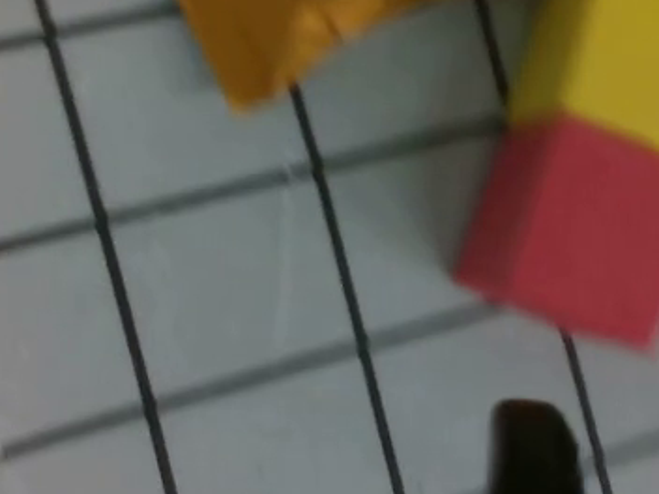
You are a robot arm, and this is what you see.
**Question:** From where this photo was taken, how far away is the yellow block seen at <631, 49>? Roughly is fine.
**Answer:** roughly 9 in

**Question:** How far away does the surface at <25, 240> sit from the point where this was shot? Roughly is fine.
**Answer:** roughly 10 in

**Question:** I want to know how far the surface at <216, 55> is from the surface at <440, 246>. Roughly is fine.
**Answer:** roughly 3 in

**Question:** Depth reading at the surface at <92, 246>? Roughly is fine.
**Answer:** roughly 10 in

